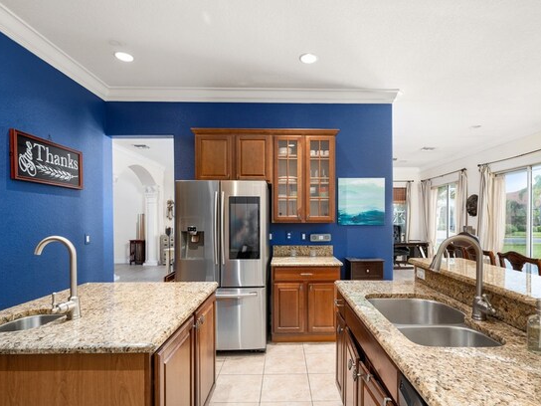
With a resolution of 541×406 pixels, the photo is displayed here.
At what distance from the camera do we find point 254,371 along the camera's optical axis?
2602 mm

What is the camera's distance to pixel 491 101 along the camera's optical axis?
3.83 meters

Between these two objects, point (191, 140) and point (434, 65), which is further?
point (191, 140)

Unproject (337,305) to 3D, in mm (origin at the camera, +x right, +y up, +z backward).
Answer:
(486, -752, -2035)

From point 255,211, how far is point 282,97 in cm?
160

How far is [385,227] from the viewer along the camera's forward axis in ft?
12.2

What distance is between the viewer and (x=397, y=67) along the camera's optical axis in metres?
2.95

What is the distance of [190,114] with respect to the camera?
140 inches

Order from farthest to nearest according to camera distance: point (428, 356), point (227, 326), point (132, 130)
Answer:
point (132, 130) > point (227, 326) > point (428, 356)

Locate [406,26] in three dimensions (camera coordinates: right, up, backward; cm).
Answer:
(110, 144, -229)

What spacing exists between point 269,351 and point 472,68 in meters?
3.69

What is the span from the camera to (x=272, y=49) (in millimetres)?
2599

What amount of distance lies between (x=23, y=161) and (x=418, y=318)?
10.5 ft

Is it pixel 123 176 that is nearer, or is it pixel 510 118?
pixel 510 118

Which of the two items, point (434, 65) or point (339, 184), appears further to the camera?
point (339, 184)

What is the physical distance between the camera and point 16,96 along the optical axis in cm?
223

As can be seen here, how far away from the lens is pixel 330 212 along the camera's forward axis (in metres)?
3.43

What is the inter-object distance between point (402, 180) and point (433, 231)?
5.89 feet

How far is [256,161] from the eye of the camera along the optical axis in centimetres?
329

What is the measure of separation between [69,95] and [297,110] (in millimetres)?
2607

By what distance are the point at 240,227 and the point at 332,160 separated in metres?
1.39

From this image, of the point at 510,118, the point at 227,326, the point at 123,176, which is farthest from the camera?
the point at 123,176

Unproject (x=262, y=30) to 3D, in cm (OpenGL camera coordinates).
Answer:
(-8, 145, -232)
